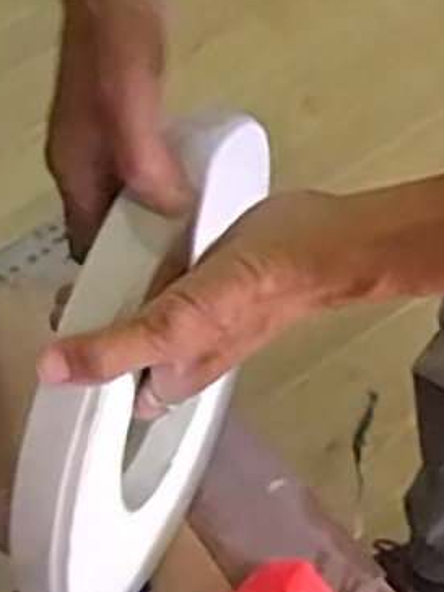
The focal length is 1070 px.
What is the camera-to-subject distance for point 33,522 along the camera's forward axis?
0.46 m

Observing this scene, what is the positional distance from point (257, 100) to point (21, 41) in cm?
33.9

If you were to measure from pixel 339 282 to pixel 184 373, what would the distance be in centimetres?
8.3

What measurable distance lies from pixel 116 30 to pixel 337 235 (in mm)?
123

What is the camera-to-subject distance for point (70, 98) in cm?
47.1

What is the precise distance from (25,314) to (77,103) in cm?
32.1

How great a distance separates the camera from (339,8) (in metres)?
1.60

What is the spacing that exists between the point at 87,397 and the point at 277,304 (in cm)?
8.7

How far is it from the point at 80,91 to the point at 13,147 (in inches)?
37.80

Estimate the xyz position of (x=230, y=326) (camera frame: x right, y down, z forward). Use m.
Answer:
(0.003, 0.012, 0.429)

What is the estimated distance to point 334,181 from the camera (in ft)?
4.78

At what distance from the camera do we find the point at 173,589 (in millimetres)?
684

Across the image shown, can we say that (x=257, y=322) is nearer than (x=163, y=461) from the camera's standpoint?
Yes

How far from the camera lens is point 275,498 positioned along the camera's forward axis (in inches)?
28.36

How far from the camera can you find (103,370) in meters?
0.43

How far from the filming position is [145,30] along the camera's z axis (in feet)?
1.45

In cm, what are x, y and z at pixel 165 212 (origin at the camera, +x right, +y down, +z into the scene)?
(-2.5, -3.5, 45.8)

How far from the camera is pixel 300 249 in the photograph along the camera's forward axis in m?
0.43

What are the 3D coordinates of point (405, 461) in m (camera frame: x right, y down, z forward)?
(0.162, 0.147, 0.959)
